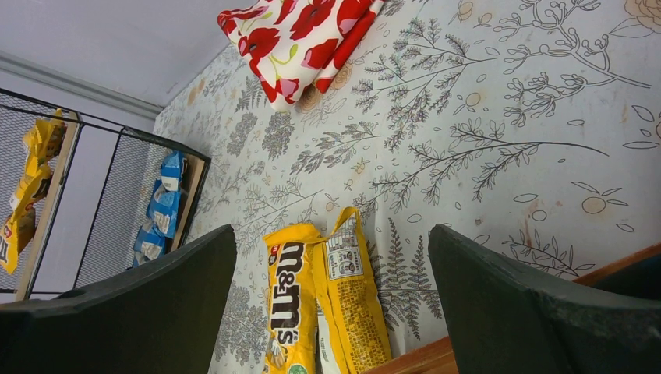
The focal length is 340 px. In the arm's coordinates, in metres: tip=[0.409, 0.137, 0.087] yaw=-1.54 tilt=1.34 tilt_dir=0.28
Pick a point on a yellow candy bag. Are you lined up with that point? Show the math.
Yellow candy bag: at (17, 234)
Spot straight below the gripper: (432, 254)
Offset right in the image ≈ -0.422 m
Offset up in the image ≈ 0.054 m
Image right, in the arm's axes = (cos(yaw), sin(yaw)) = (cos(-1.54), sin(-1.54)) = (0.031, -1.000)
Image up, in the arm's axes = (-sin(yaw), cos(yaw)) = (1.000, 0.031)
Move = offset right × image right + offset up × image up = -0.422 × (0.031, -1.000) + 0.054 × (1.000, 0.031) = (0.041, 0.424) m
New position = tip + move = (0.409, 0.137) + (0.041, 0.424) = (0.450, 0.561) m
Length of the move = √(0.041² + 0.424²) = 0.426 m
Lined up (within 0.02 m)? 0.426 ≥ 0.02, so no
